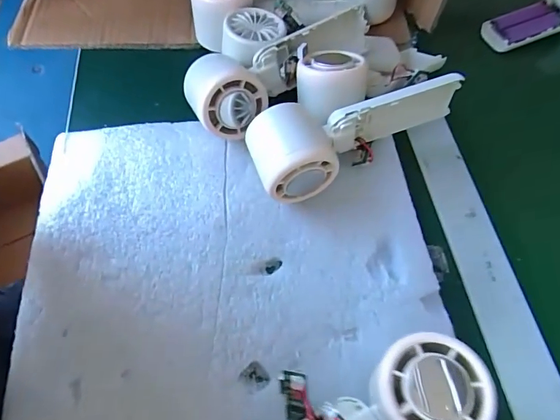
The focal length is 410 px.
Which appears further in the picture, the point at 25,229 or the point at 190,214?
the point at 25,229

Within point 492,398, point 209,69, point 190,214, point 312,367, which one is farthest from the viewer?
point 209,69

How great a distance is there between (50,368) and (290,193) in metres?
0.191

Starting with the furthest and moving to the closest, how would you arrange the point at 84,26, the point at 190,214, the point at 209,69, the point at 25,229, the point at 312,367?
the point at 25,229 > the point at 84,26 > the point at 209,69 > the point at 190,214 > the point at 312,367

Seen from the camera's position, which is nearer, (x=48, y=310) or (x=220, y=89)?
(x=48, y=310)

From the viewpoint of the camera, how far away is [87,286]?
10.96 inches

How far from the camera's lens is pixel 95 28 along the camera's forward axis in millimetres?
407

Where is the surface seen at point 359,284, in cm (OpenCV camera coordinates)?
(5.6, 5.2, 29.1)

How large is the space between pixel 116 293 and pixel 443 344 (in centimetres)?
20.5

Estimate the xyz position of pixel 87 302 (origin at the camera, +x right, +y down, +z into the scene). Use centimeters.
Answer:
(-12.7, 6.1, 27.3)

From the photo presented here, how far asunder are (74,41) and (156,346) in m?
0.312

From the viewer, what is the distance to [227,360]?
0.855 ft

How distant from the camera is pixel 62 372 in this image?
24.8cm

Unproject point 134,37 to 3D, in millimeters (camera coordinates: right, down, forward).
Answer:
(-142, -168, 403)

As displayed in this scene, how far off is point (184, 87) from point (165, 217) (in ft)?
0.386

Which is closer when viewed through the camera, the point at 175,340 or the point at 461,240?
the point at 175,340

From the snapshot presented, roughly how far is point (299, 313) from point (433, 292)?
0.096 m

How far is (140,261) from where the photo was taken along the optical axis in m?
0.290

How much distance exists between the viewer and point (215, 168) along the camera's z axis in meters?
0.330

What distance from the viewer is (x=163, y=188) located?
32.1 cm

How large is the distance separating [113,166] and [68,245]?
7.3cm

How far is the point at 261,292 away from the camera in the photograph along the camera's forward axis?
28.5 cm

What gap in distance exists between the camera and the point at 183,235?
30.2 cm
